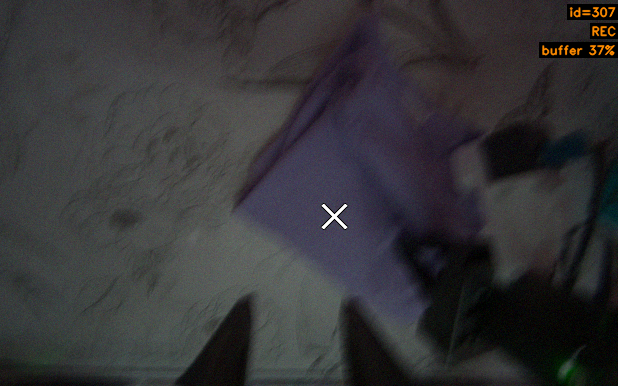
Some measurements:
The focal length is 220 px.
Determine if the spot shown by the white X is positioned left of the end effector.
No.

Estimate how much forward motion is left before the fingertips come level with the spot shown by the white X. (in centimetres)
Still 12.0 cm.

